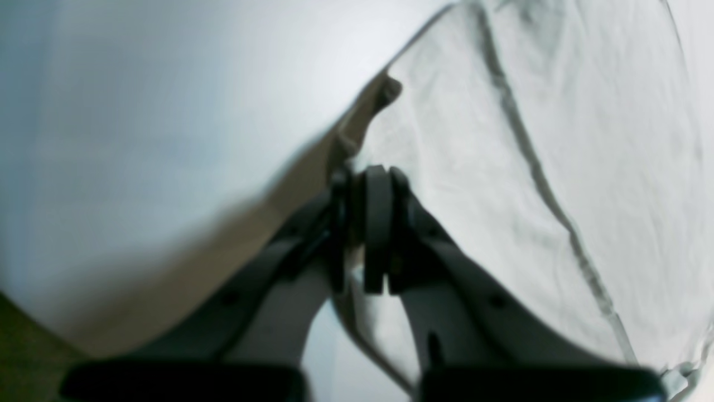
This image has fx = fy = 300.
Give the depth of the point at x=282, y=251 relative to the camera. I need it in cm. 7.6 centimeters
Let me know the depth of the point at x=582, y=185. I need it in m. 0.201 meters
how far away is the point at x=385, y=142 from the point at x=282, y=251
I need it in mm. 81 millimeters
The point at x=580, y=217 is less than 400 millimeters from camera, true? yes
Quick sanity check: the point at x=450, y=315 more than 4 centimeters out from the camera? yes
